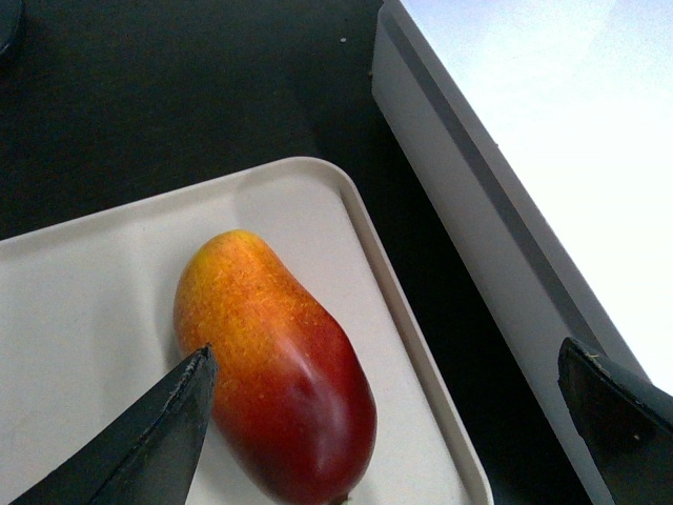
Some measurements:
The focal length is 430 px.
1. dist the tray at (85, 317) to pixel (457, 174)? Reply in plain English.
In the real scene, the tray at (85, 317) and pixel (457, 174) are separated by 195 mm, point to point.
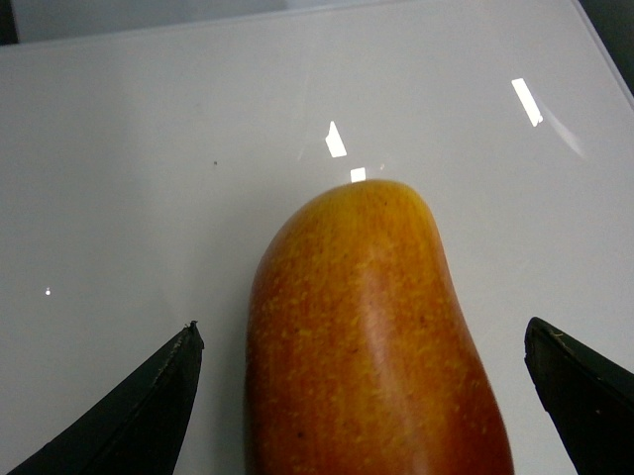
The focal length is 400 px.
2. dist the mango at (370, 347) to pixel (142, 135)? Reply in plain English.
In the real scene, the mango at (370, 347) and pixel (142, 135) are separated by 129 mm, point to point.
